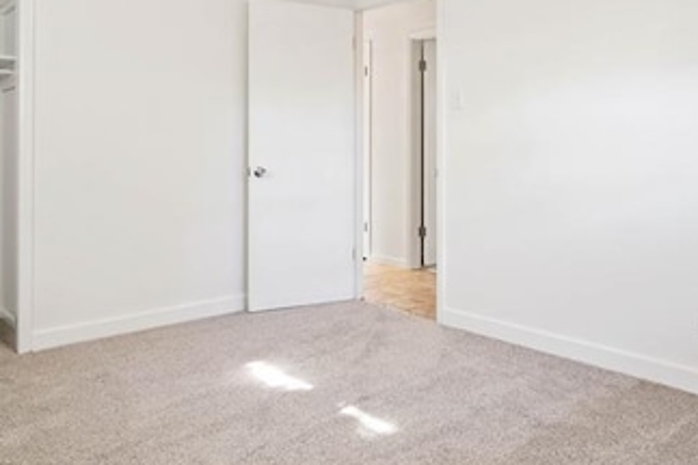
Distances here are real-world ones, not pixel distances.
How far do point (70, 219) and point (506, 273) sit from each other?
2368 millimetres

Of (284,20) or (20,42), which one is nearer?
(20,42)

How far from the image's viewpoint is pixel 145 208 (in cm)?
364

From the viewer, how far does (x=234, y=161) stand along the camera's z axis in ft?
13.2

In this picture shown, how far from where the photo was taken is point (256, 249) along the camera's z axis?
13.3 ft

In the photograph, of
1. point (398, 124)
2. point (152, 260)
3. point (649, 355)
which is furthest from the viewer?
point (398, 124)

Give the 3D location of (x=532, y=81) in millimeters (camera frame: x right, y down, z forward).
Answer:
(958, -805, 3325)

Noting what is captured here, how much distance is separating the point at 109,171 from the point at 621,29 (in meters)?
2.73

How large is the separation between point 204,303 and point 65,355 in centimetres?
91

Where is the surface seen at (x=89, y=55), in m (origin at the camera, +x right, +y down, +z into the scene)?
(-1.42, -0.97, 3.29)

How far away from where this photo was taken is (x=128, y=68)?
11.3 feet

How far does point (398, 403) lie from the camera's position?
2736 mm

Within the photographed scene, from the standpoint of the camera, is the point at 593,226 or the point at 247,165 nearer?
the point at 593,226

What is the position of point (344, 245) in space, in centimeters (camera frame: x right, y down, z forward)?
(-4, 7, 440)

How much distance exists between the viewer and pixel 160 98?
3.62 metres

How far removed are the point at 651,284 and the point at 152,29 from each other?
2910mm

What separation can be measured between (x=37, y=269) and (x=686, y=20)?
10.9 ft

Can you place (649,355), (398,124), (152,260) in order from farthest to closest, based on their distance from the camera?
1. (398,124)
2. (152,260)
3. (649,355)

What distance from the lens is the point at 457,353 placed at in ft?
11.1

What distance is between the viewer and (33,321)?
3.27m

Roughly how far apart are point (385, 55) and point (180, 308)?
9.84ft

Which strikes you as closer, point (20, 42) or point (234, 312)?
point (20, 42)

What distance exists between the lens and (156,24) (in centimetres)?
354
